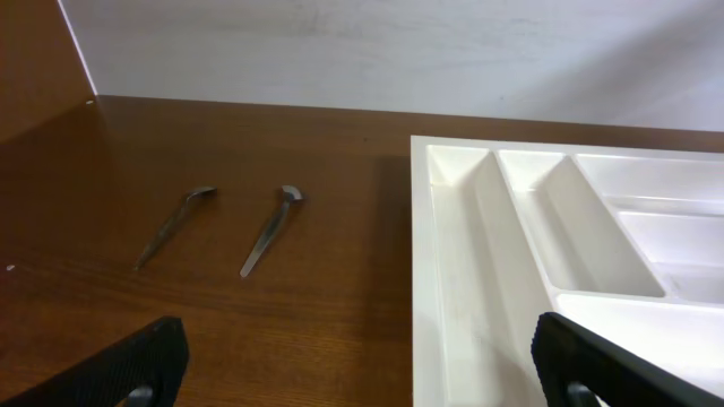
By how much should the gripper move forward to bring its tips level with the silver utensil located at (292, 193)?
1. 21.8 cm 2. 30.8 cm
2
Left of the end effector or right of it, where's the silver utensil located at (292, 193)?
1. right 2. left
2
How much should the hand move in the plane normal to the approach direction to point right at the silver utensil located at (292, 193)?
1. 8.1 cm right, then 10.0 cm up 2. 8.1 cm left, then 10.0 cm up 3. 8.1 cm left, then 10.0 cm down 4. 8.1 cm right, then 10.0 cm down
3
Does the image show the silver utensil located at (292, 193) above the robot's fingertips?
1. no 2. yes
2
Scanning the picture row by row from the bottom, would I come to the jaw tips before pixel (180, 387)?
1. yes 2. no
2
